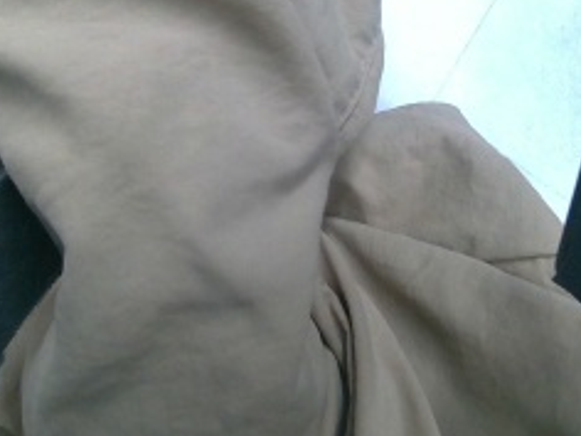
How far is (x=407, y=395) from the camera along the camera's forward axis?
0.109 metres

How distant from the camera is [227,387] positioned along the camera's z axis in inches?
3.03

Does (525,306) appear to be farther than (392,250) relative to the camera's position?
No

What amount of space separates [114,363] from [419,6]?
0.723 ft

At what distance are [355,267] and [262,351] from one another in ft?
0.225

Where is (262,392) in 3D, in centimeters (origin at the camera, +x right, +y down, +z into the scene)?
(-0.4, 2.6, 7.8)

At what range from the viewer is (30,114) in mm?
71

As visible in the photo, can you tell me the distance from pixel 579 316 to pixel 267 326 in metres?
0.066

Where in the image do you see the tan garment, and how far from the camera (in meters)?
[215,232], 0.074 meters

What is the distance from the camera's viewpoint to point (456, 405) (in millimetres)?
115

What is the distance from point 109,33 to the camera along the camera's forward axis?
7.3 centimetres

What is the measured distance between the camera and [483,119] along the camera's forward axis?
0.230m

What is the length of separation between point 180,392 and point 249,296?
17mm

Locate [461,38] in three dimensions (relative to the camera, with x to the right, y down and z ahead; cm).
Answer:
(7.7, -8.1, 24.3)

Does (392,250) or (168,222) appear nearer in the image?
(168,222)

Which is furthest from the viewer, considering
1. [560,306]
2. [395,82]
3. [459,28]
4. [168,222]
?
[459,28]

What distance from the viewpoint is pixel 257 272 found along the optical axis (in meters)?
0.077

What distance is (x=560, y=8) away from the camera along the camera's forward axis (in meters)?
0.270
